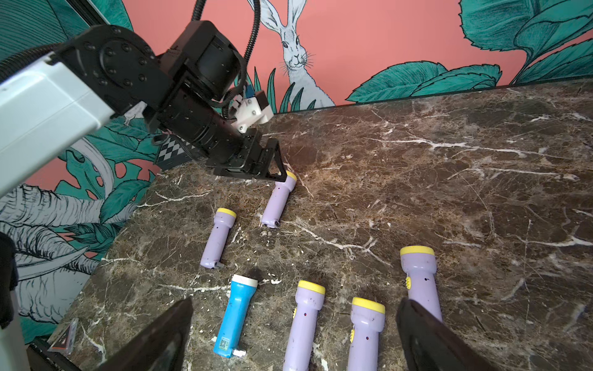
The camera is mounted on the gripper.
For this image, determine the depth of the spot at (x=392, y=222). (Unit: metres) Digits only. 0.380
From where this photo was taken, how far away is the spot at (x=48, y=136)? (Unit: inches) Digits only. 7.0
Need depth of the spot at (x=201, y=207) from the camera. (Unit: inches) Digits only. 22.2
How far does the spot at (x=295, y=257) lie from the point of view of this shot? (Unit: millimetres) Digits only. 406
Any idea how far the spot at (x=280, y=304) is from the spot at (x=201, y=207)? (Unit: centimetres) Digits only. 33.3
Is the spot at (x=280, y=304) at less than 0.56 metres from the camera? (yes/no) Yes
